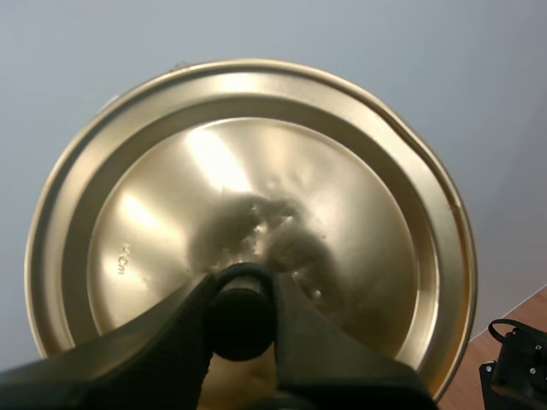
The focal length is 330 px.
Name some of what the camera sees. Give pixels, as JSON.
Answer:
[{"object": "golden lid", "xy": [256, 163]}]

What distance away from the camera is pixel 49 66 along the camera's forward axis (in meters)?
0.285

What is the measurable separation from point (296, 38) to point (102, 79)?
0.597ft

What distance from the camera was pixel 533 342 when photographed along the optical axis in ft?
0.992

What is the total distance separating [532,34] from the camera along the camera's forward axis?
1.202 feet

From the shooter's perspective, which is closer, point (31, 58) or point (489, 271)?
point (31, 58)

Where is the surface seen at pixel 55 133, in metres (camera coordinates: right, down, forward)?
(-0.209, -0.066, 0.307)

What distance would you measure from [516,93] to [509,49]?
0.053m

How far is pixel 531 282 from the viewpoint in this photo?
1.785 ft

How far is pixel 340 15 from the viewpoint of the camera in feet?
1.038

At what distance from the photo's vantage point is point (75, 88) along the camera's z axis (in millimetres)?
295

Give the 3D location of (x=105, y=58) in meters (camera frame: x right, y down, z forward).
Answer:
(-0.154, -0.129, 0.290)

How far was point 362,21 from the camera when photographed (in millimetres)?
323

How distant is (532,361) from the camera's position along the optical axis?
299 millimetres

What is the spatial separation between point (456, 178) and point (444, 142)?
0.057 meters

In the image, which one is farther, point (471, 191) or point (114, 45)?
point (471, 191)

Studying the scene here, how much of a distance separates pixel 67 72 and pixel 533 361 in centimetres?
49.1

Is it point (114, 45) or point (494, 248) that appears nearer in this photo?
point (114, 45)
